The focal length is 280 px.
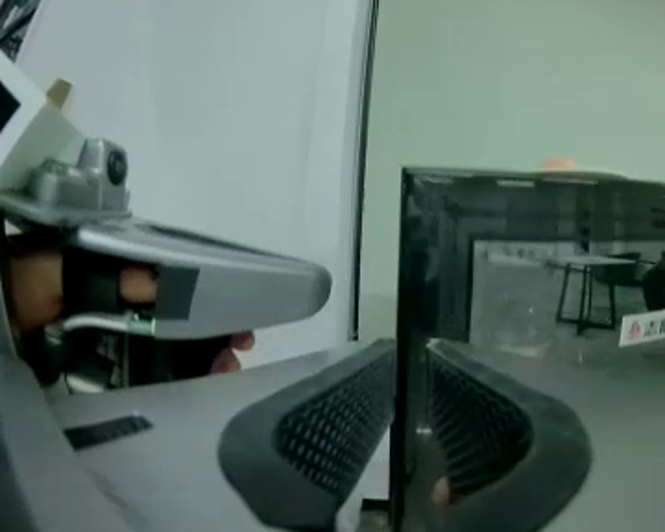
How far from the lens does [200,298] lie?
10.6 centimetres

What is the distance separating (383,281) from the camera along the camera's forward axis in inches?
34.17

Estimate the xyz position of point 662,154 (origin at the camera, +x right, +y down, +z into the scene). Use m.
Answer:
(1.283, -0.365, 0.552)

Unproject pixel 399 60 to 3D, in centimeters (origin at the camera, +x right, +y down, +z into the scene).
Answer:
(19.4, -67.0, 73.2)

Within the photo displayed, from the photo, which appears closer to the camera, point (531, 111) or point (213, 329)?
point (213, 329)

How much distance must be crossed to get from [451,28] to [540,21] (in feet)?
1.233

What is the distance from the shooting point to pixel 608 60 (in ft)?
1.737

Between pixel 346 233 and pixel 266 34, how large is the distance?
64.3cm

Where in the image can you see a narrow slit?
[409, 370]

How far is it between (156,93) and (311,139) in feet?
1.687

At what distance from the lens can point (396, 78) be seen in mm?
746

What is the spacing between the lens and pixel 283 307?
0.128 m

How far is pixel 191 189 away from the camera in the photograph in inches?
29.51

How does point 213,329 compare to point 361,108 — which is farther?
point 361,108

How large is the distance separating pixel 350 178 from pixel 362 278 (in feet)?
1.022

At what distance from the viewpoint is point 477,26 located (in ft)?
2.108

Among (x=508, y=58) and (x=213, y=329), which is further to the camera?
(x=508, y=58)

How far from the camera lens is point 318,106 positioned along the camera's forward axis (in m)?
0.656
